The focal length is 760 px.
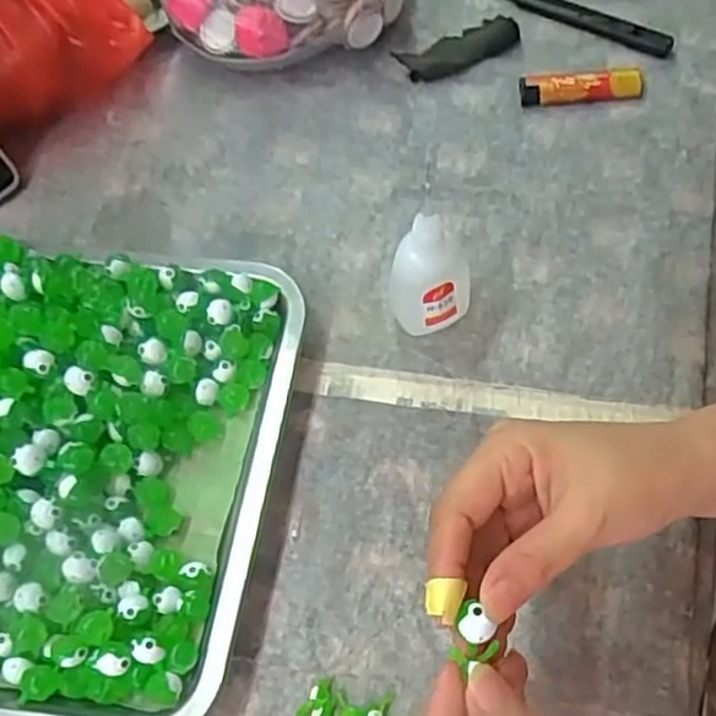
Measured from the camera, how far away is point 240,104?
1.772 ft

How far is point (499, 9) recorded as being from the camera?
563mm

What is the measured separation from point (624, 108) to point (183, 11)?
0.288 meters

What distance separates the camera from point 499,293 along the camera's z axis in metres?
0.447

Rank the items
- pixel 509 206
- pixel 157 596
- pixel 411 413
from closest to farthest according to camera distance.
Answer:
pixel 157 596 → pixel 411 413 → pixel 509 206

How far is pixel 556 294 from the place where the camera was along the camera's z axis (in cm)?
44.1

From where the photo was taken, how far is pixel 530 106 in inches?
20.25

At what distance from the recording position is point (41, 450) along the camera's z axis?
0.384 metres

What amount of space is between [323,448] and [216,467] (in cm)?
5.7

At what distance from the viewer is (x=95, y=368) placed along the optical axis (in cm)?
40.2

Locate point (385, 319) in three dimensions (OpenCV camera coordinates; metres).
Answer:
(0.018, -0.020, 0.446)

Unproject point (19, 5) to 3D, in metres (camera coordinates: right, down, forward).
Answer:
(-0.189, -0.196, 0.490)

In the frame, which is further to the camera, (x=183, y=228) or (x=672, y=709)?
(x=183, y=228)

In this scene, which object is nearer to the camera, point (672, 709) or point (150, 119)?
point (672, 709)

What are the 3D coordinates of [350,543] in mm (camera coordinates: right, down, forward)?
(-3, 95, 378)

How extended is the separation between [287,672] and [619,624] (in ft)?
0.530

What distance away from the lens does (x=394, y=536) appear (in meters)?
0.377

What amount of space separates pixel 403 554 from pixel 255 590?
0.249 feet

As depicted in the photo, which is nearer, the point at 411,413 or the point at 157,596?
the point at 157,596

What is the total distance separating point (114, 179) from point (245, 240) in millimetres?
98

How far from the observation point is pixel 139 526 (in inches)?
15.06

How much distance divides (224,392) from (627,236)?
253mm

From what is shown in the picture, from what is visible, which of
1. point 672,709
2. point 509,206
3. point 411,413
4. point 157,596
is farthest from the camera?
point 509,206
